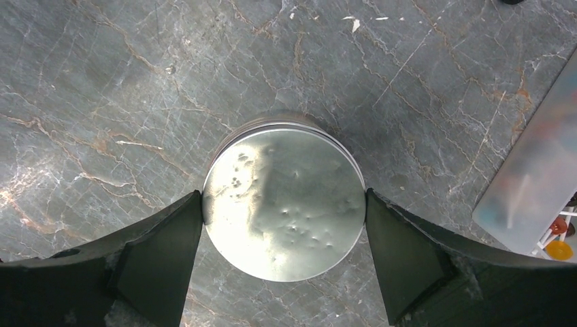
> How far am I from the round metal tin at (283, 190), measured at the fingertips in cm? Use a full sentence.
Distance from the claw tips to the round metal tin at (283, 190) is estimated at 1.0 cm.
